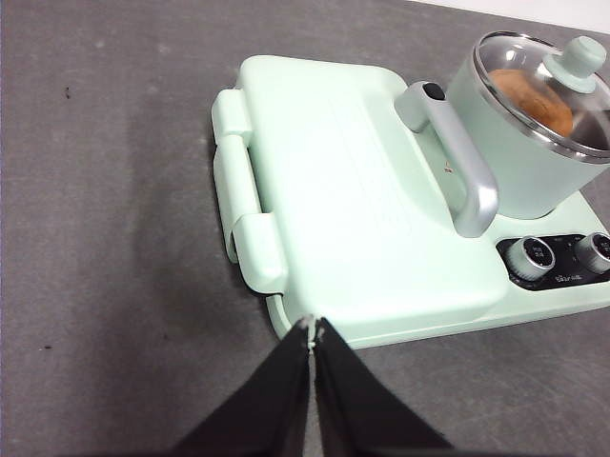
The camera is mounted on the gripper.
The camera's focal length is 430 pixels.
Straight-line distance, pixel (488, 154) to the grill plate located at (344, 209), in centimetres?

14.9cm

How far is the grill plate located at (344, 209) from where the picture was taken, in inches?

12.0in

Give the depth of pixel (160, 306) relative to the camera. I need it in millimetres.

320mm

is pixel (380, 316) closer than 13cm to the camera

No

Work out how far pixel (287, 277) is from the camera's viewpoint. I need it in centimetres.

27.4cm

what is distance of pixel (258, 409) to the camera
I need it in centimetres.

7.7cm

